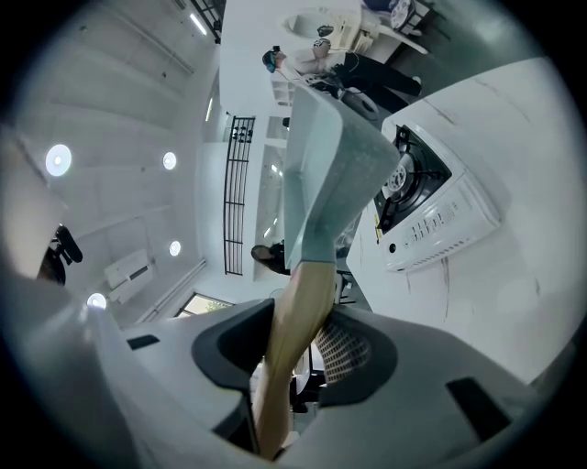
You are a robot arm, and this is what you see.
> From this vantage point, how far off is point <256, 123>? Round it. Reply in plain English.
Close to 371 cm.
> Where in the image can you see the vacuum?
The camera can't see the vacuum from here.
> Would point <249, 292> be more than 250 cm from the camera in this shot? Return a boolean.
true
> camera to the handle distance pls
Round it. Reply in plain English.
Its depth is about 7 cm.
